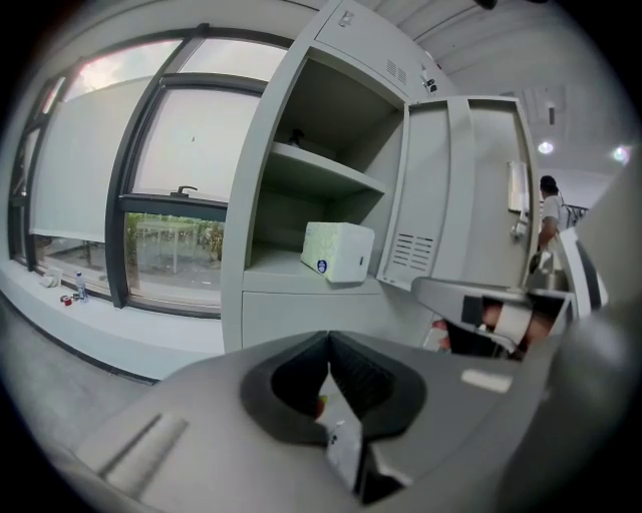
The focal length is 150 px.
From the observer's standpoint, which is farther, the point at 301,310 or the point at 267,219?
the point at 267,219

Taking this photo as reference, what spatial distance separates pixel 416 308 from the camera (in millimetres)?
374

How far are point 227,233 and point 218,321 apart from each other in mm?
926

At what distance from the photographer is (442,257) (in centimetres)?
21.2

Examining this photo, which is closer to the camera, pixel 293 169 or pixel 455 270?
pixel 455 270

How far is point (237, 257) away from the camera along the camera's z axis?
7.12 inches

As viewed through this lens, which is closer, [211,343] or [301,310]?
[301,310]

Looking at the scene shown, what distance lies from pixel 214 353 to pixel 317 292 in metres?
0.743

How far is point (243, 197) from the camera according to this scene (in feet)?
0.558

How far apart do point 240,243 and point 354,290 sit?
0.199 meters

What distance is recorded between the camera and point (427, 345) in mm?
490

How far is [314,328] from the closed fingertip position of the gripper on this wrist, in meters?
0.157

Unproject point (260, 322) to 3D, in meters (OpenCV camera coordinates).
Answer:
(-0.094, 0.099, 0.209)

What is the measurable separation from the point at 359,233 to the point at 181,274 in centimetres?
112.1

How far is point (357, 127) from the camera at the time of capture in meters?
0.386

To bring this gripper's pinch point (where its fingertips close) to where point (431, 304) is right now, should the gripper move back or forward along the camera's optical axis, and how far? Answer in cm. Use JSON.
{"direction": "back", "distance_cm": 2.1}

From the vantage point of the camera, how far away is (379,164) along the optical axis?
1.131 ft

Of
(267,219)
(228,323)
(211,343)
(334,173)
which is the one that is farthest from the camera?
(211,343)

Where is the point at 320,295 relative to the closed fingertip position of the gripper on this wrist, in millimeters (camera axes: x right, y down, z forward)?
(-11, 8, 128)

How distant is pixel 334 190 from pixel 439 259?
324 millimetres

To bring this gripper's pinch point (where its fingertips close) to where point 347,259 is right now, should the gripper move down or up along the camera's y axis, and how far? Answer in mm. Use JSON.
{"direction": "up", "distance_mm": 50}

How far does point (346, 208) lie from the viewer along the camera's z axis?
0.468 meters

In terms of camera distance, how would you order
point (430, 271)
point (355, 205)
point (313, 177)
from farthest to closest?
1. point (355, 205)
2. point (313, 177)
3. point (430, 271)

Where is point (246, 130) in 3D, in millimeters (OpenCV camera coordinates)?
(-445, -739, 677)

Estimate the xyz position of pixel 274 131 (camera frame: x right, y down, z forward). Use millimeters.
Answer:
(-69, -180, 176)

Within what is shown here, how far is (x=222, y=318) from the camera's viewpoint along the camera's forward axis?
0.186 m

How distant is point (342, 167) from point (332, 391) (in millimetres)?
524
